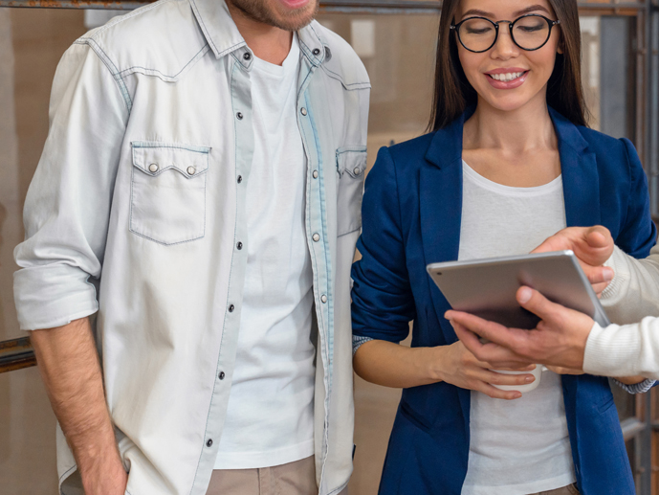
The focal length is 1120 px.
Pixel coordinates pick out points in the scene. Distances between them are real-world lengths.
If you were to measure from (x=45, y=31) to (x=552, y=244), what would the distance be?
984 mm

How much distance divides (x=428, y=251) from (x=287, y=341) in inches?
9.9

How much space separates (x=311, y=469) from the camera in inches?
69.3

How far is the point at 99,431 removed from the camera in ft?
5.31

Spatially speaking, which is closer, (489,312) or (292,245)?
(489,312)

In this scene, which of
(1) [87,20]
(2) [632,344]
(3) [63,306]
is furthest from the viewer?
(1) [87,20]

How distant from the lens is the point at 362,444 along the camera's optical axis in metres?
2.59

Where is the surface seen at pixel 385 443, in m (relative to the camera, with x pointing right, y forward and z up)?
(0.13, 2.68, -0.46)

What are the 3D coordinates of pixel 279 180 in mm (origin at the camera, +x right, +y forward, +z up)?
(-74, 1697, 101)

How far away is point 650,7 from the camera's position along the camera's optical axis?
320cm

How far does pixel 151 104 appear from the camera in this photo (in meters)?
1.60

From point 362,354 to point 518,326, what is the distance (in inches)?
14.6

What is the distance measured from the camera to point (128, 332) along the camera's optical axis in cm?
164

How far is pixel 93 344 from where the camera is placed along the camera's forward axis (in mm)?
1626

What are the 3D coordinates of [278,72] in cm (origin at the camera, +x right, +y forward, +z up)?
(-8, 171, 27)

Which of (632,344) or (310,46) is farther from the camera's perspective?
(310,46)

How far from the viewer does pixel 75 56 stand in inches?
63.1

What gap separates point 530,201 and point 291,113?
1.28 ft

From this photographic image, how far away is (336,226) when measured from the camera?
1766mm

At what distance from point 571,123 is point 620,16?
157cm

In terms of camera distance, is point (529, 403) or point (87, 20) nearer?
point (529, 403)

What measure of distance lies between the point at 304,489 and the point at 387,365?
0.24 meters

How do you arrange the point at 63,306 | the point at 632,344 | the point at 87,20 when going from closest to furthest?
1. the point at 632,344
2. the point at 63,306
3. the point at 87,20
